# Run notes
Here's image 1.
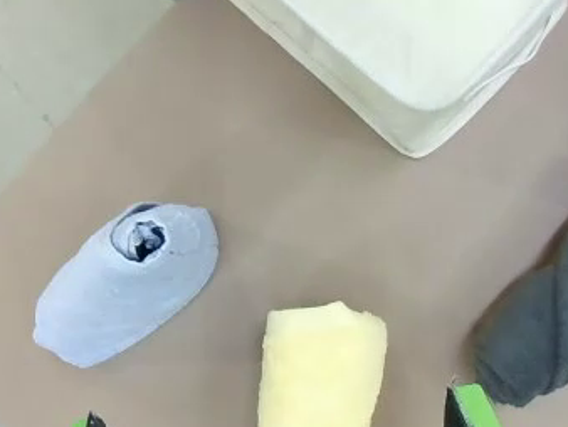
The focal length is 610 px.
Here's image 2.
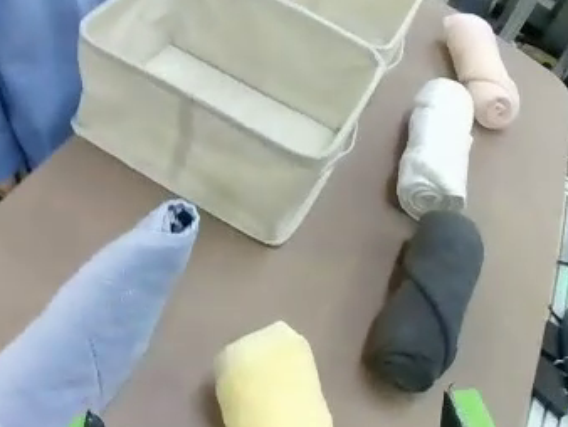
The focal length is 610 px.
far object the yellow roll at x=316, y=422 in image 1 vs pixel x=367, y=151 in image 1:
Pixel x=367, y=151 in image 1.
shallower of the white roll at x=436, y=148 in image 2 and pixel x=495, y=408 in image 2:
Pixel x=495, y=408 in image 2.
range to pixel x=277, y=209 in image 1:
516 mm.
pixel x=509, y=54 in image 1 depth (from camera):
401 mm.
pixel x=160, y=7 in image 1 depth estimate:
1483 mm.
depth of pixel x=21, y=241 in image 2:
555 mm.
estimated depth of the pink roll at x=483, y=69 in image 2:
882 mm.
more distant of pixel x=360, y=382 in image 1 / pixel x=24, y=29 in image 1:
Pixel x=24, y=29 in image 1.
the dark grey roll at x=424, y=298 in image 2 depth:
586 mm.
